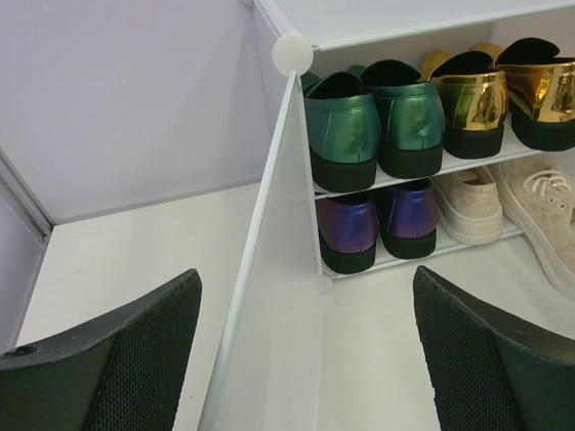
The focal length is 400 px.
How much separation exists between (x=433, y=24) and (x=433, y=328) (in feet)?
1.129

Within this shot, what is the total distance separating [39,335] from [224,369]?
21.45 inches

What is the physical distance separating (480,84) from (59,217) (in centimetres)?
71.2

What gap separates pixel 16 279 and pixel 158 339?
680 mm

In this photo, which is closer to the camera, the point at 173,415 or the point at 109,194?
the point at 173,415

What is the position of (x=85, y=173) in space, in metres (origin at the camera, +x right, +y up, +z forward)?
(-0.343, 0.071, 0.700)

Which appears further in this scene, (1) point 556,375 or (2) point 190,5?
(2) point 190,5

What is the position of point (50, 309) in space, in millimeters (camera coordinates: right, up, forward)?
(-341, -136, 589)

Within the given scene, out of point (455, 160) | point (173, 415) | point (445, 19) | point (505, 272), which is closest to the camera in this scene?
point (173, 415)

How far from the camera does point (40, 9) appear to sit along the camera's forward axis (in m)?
0.547

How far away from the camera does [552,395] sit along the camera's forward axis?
0.060m

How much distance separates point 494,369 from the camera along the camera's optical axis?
0.260 feet

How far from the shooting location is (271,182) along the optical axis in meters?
0.217

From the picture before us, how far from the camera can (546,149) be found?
474 mm

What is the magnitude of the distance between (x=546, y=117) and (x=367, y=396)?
38.8cm

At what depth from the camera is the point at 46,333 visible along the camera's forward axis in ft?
1.835

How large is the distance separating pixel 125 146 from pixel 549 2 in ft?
2.018

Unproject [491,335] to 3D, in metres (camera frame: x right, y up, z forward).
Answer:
(0.043, -0.025, 0.082)

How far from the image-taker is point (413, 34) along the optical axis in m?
0.368

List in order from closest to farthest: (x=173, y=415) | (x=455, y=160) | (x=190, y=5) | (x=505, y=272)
1. (x=173, y=415)
2. (x=455, y=160)
3. (x=505, y=272)
4. (x=190, y=5)

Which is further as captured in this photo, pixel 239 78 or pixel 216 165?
pixel 216 165

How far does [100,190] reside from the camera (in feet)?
2.384

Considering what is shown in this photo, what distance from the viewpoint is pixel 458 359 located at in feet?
0.326
